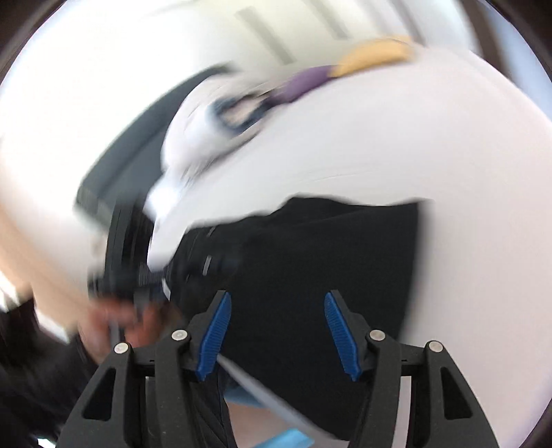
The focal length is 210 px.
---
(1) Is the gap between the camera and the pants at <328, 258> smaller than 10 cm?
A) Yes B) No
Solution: B)
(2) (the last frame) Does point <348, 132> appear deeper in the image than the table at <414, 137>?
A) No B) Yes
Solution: B)
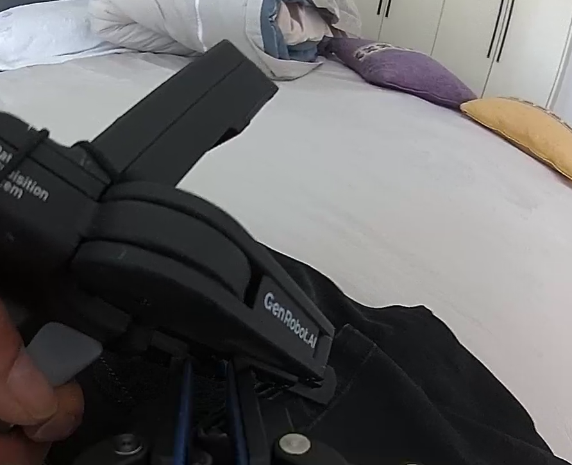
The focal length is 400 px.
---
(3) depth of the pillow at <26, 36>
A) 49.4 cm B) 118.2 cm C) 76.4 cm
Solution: C)
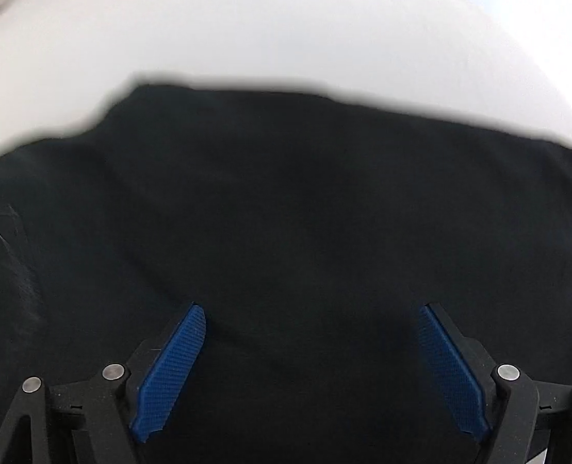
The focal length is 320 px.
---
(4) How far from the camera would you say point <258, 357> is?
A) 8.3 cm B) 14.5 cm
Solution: B)
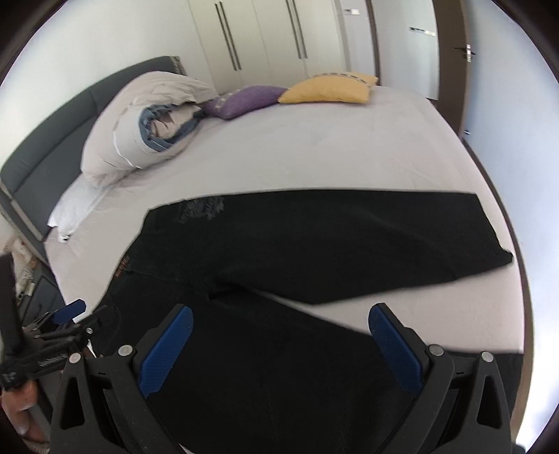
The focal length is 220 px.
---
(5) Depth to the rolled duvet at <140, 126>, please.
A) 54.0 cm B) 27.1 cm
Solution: A)
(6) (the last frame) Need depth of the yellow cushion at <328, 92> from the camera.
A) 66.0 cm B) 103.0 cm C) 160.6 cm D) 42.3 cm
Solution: A)
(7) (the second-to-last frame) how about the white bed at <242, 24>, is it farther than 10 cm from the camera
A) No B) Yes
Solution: B)
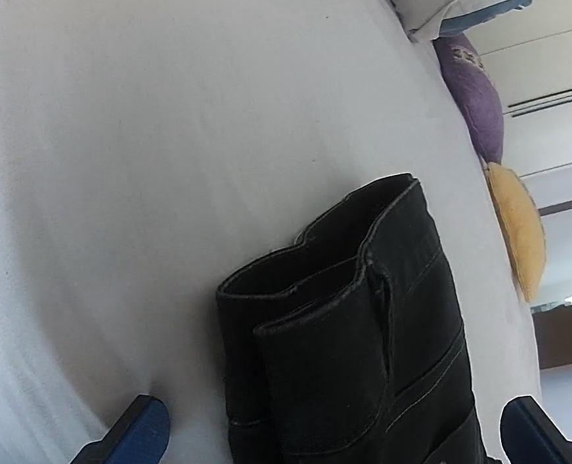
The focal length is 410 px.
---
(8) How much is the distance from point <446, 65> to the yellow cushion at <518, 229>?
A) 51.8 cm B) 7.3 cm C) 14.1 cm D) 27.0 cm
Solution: A)
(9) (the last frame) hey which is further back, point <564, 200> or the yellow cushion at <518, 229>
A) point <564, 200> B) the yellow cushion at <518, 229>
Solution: A)
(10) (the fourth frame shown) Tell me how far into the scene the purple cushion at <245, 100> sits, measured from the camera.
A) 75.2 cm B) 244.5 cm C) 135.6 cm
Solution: A)
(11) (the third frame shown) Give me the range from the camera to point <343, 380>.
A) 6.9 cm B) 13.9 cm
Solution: B)
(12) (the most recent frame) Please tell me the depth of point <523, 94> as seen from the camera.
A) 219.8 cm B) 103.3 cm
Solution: A)
